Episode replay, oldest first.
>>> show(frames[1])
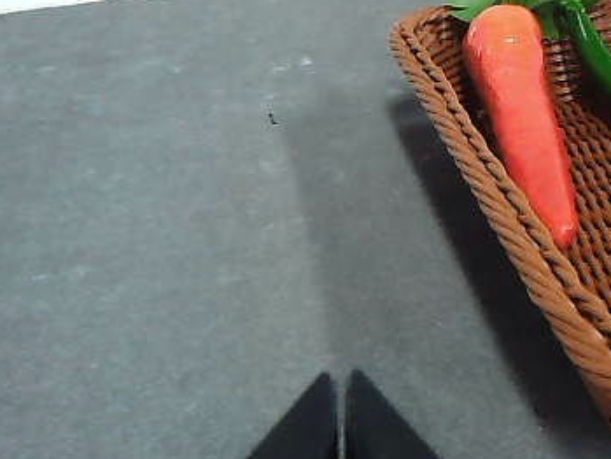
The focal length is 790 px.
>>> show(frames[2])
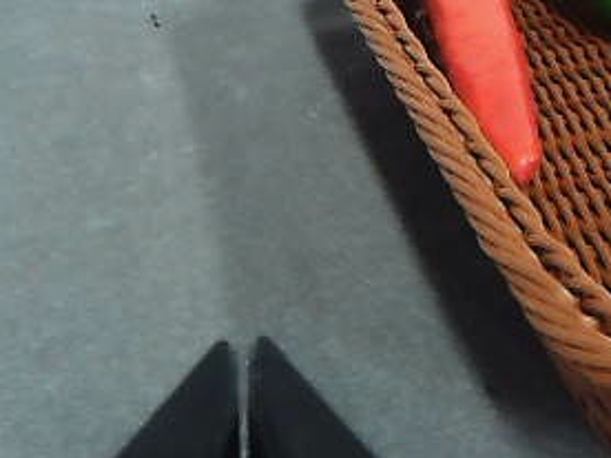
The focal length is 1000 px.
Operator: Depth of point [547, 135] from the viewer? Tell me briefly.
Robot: 35.3 cm.
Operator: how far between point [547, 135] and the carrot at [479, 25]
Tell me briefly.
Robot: Just about 4.5 cm.
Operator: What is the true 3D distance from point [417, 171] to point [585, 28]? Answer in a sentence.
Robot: That's roughly 10.5 cm.
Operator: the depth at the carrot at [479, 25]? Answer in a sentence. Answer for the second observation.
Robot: That's 34.7 cm.
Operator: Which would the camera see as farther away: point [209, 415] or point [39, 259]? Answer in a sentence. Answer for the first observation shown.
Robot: Point [39, 259] is the farther one.
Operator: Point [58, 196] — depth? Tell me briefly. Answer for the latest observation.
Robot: About 36.7 cm from the camera.
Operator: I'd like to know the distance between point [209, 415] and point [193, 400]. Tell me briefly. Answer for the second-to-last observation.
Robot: Straight line: 1.0 cm.
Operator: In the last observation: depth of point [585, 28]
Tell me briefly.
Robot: Maybe 40.8 cm.
